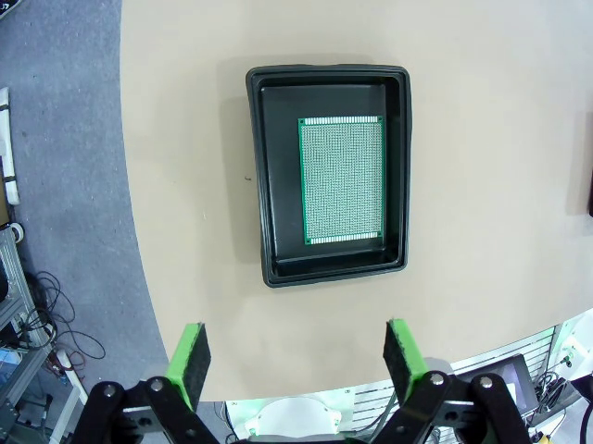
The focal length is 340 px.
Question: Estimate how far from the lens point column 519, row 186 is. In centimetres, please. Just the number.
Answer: 34.1

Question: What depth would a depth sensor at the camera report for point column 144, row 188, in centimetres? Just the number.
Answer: 28.3

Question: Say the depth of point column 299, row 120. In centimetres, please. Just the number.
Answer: 28.3

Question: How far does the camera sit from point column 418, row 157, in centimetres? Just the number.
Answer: 31.2

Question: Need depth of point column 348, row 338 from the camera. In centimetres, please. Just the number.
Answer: 36.9

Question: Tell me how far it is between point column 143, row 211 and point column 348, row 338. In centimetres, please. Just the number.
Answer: 26.1

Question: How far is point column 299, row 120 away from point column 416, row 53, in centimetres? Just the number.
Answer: 13.5

